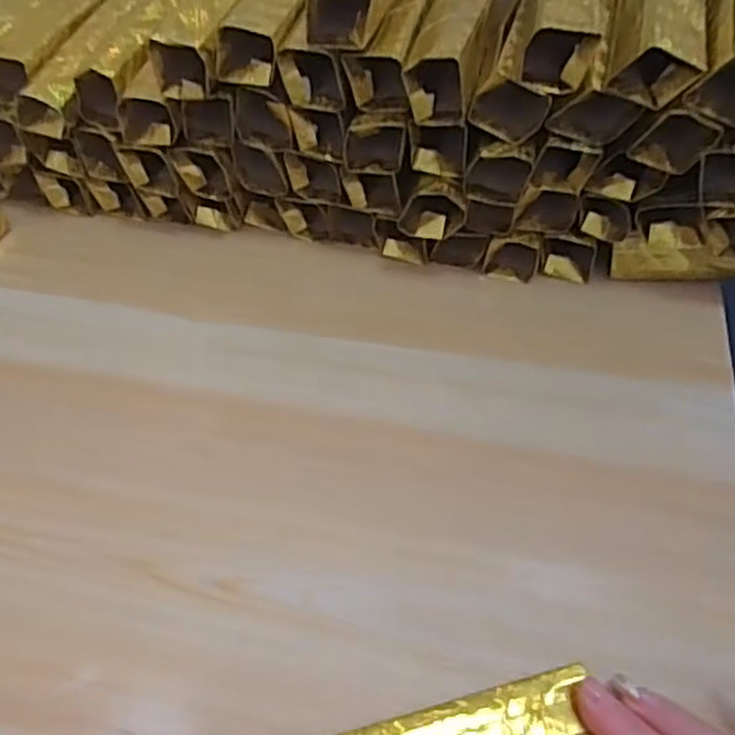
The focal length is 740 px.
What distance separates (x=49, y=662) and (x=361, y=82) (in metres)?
0.294

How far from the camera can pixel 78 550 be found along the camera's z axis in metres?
0.305

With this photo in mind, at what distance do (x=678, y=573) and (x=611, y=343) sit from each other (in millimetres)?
123

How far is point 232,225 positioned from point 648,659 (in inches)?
12.45

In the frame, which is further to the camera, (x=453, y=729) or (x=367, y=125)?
(x=367, y=125)

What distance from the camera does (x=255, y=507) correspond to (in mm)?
319

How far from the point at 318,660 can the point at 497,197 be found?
0.242m

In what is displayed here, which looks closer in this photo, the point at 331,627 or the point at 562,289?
the point at 331,627

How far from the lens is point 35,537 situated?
1.008ft

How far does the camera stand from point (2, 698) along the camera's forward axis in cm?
26.5

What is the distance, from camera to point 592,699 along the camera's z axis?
26.6 centimetres

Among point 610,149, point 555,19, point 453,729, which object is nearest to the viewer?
point 453,729

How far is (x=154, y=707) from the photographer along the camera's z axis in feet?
0.862

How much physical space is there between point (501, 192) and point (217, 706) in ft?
0.899

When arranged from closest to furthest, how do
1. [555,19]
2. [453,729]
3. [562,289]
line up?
1. [453,729]
2. [555,19]
3. [562,289]

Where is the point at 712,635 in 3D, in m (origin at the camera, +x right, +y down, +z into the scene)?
(0.135, 0.106, 0.291)

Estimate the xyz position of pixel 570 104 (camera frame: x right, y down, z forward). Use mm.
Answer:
(92, -119, 347)

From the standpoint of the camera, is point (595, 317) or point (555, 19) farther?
point (595, 317)

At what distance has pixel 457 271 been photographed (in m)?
0.424

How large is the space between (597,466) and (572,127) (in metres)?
0.162

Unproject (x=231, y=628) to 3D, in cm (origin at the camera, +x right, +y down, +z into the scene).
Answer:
(-5.4, 10.3, 28.3)

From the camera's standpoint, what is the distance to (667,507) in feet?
1.074

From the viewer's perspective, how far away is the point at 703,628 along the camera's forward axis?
0.293 meters
